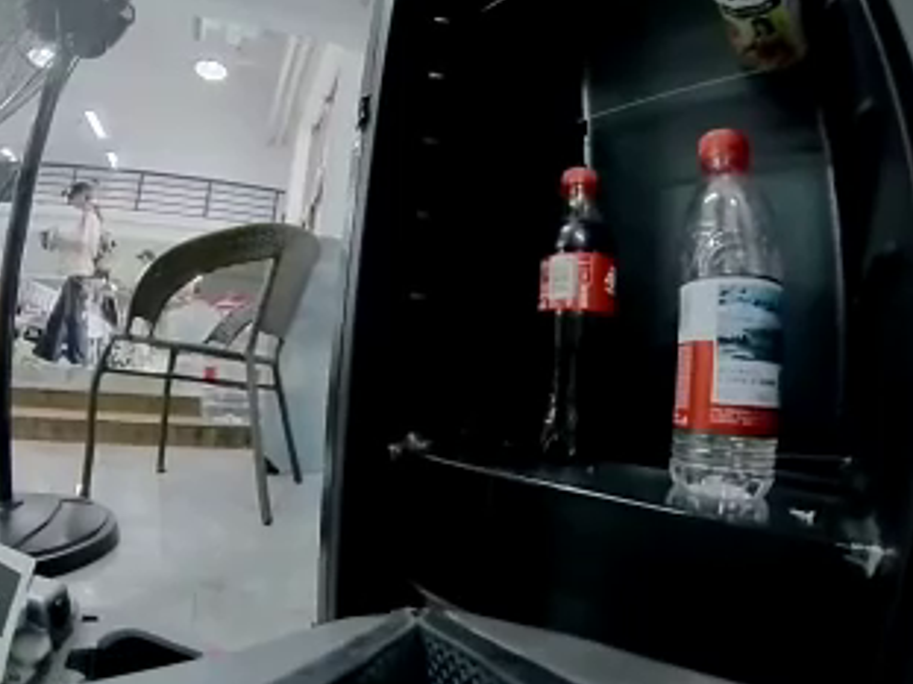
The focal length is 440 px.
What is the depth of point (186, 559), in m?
0.690
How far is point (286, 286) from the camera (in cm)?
103.6
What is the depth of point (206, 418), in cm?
187.9
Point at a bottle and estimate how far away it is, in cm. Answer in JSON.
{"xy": [723, 456], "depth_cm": 22.8}
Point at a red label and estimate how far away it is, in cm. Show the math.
Position in the image: (573, 283)
Edge pixels: (541, 283), (615, 283)
Size in the image = 615 - 541 = 74 px
Real size ≈ 5.8 cm
Depth = focal length * real size / size in the image = 440 * 5.8 / 74 = 34.5 cm
